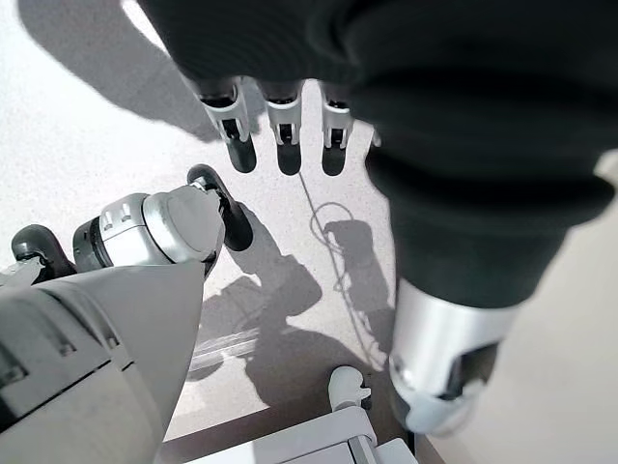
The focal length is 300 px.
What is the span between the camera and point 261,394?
2.569ft

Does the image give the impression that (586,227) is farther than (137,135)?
No

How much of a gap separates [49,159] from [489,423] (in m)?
0.962

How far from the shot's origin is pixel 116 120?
0.564 meters

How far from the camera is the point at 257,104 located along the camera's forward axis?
60.5 cm

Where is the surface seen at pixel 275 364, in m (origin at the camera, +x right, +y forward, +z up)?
(-0.068, 0.767, -0.289)

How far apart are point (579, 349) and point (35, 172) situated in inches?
35.40

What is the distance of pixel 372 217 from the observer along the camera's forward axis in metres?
0.707

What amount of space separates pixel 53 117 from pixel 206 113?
26.6cm

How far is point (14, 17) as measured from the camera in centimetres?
49.5

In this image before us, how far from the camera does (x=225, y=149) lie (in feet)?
2.001

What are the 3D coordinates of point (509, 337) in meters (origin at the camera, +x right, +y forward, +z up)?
(0.325, 0.464, -0.132)

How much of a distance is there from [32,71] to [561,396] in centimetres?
96.7

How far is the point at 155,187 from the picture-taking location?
0.608m

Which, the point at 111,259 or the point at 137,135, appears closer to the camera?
the point at 111,259

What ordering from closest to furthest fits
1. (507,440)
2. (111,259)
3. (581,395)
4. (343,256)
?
(111,259) < (581,395) < (507,440) < (343,256)

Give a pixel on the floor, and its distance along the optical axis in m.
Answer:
(116, 145), 0.575 m

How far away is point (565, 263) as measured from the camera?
0.354 meters
